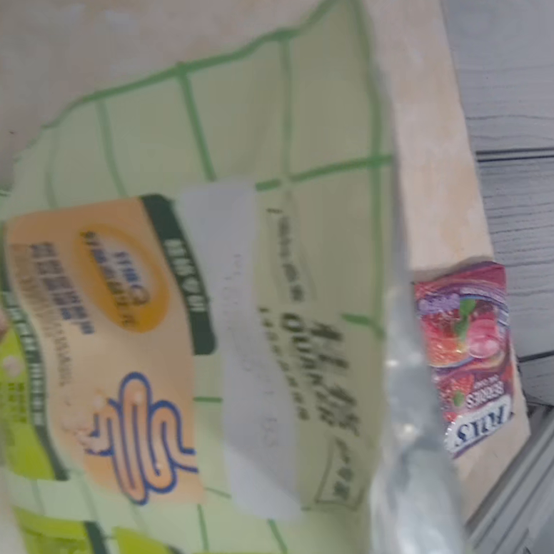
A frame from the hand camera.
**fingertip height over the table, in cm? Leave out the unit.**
18.0

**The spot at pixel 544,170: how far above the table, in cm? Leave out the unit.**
3.3

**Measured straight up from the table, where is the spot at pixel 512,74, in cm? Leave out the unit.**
2.2

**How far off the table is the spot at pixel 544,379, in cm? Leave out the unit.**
0.0

